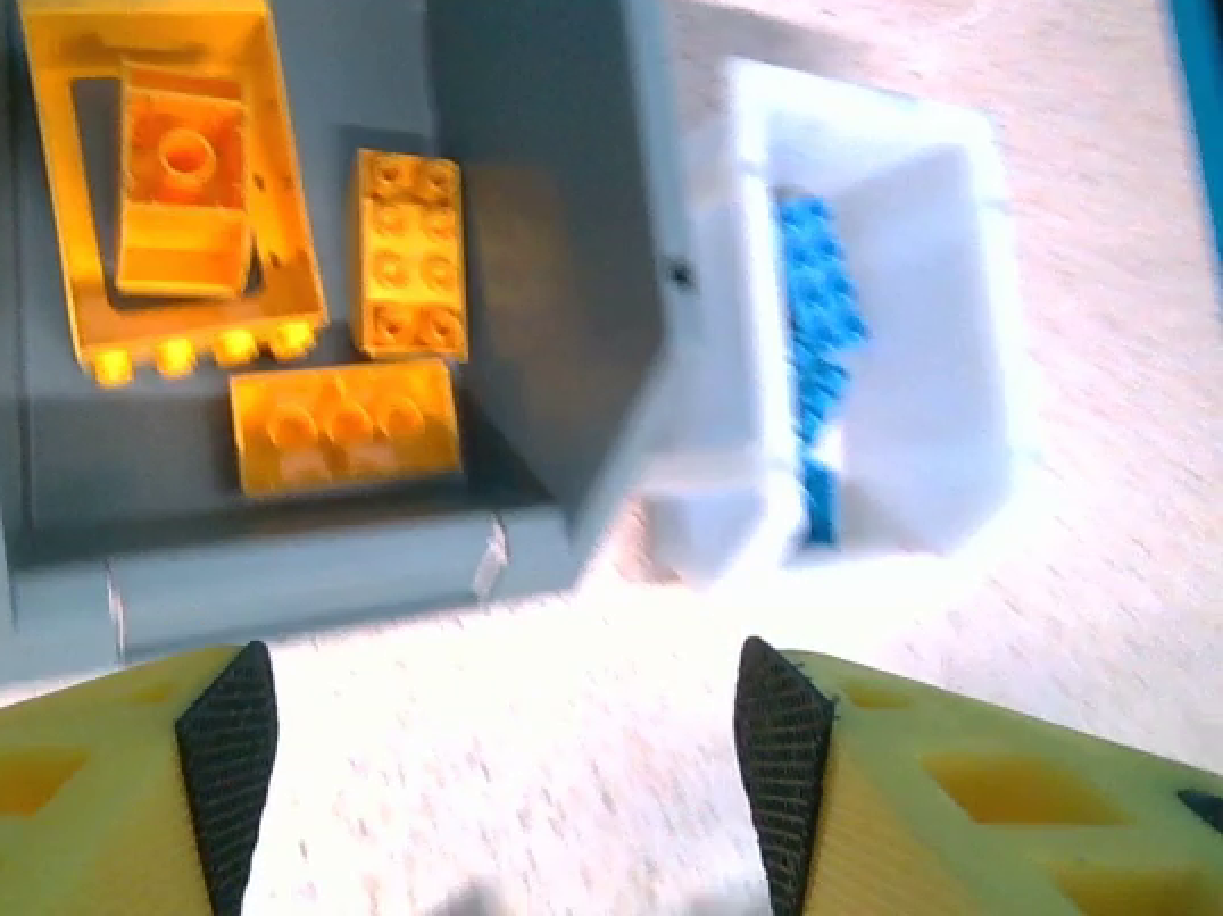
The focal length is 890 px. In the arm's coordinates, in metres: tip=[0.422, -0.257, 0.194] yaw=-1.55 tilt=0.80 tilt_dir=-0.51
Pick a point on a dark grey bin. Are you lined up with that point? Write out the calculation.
Dark grey bin: at (542, 98)
Spot straight below the gripper: (257, 611)
Error right in the image ≈ 0.065 m
Error up in the image ≈ 0.135 m
Image right, in the arm's axes = (cos(yaw), sin(yaw)) = (cos(-1.55), sin(-1.55)) = (0.021, -1.000)
Image up, in the arm's axes = (-sin(yaw), cos(yaw)) = (1.000, 0.021)
Move = error right · image right + error up · image up = 0.065 · (0.021, -1.000) + 0.135 · (1.000, 0.021) = (0.136, -0.062) m
Goal = tip + move = (0.422, -0.257) + (0.136, -0.062) = (0.558, -0.319) m
Distance to move = √(0.136² + (-0.062)²) = 0.149 m
Lined up (within 0.02 m)? 0.149 ≥ 0.02, so no
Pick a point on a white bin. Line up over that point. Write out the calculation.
White bin: at (928, 485)
Spot straight below the gripper: (257, 611)
Error right in the image ≈ 0.247 m
Error up in the image ≈ 0.037 m
Image right, in the arm's axes = (cos(yaw), sin(yaw)) = (cos(-1.55), sin(-1.55)) = (0.021, -1.000)
Image up, in the arm's axes = (-sin(yaw), cos(yaw)) = (1.000, 0.021)
Move = error right · image right + error up · image up = 0.247 · (0.021, -1.000) + 0.037 · (1.000, 0.021) = (0.042, -0.246) m
Goal = tip + move = (0.422, -0.257) + (0.042, -0.246) = (0.464, -0.503) m
Distance to move = √(0.042² + (-0.246)²) = 0.250 m
Lined up already (within 0.02 m)? 0.250 ≥ 0.02, so no
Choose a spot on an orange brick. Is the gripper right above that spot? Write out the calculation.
Orange brick: at (185, 185)
Spot straight below the gripper: (257, 611)
Error right in the image ≈ -0.022 m
Error up in the image ≈ 0.106 m
Image right, in the arm's axes = (cos(yaw), sin(yaw)) = (cos(-1.55), sin(-1.55)) = (0.021, -1.000)
Image up, in the arm's axes = (-sin(yaw), cos(yaw)) = (1.000, 0.021)
Move = error right · image right + error up · image up = -0.022 · (0.021, -1.000) + 0.106 · (1.000, 0.021) = (0.106, 0.024) m
Goal = tip + move = (0.422, -0.257) + (0.106, 0.024) = (0.528, -0.233) m
Distance to move = √(0.106² + 0.024²) = 0.109 m
Lined up (within 0.02 m)? 0.109 ≥ 0.02, so no
